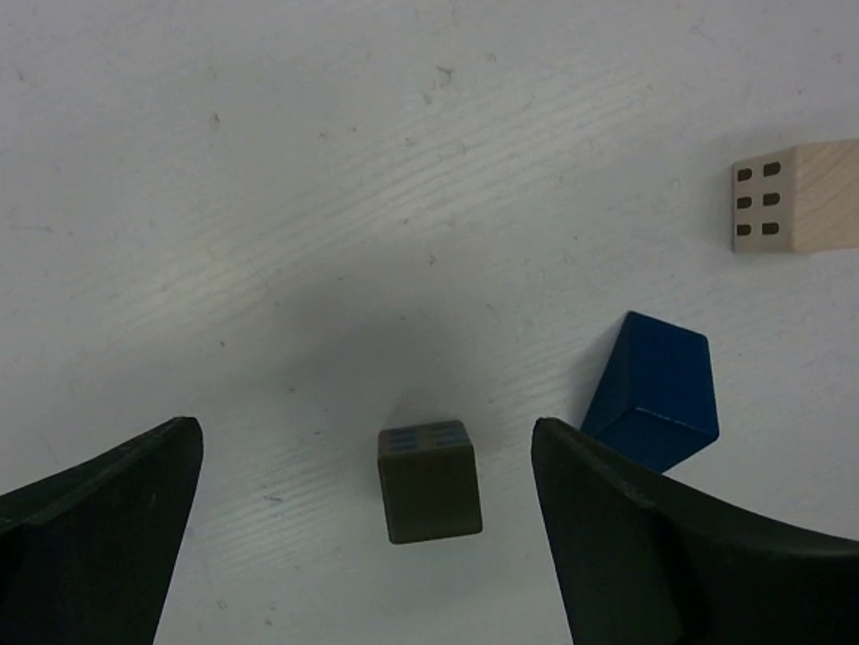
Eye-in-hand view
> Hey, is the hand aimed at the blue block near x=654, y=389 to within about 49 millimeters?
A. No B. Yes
A. No
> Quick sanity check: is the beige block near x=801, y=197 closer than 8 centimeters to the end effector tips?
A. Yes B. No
B. No
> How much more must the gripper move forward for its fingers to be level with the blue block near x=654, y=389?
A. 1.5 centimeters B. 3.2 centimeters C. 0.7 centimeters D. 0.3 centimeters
B. 3.2 centimeters
